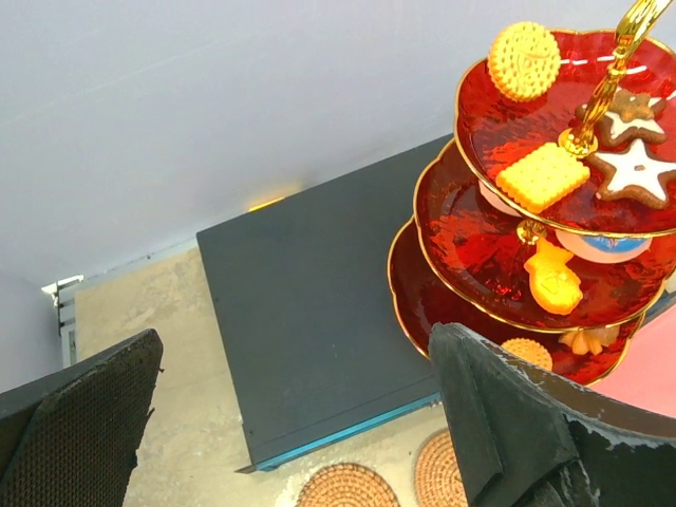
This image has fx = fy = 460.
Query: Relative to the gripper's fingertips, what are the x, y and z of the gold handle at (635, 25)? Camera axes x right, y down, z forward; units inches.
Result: (5.5, -4.9, 1.8)
